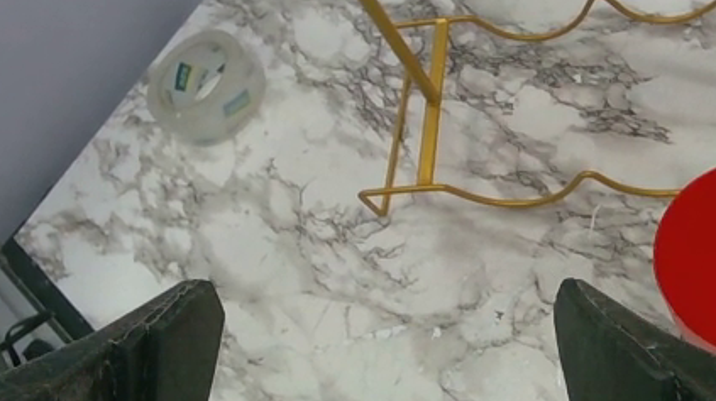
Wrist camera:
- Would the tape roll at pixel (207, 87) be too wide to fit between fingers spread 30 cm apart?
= no
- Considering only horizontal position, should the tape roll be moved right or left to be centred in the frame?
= right
